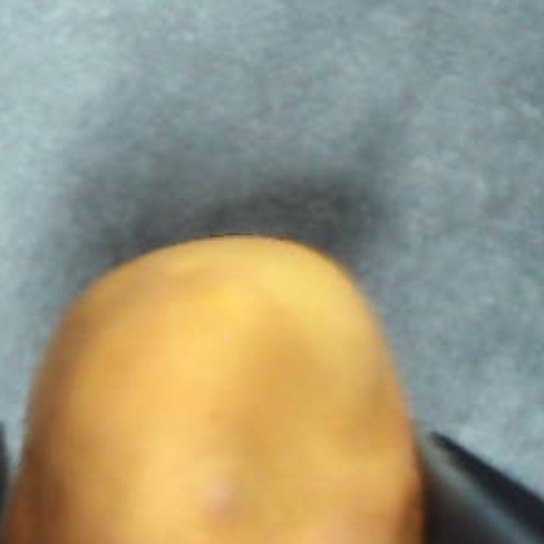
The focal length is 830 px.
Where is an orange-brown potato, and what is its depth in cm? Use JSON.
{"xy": [217, 497], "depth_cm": 9.3}
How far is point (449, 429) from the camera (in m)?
0.157
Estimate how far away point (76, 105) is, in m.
0.152
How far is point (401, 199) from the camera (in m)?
0.153
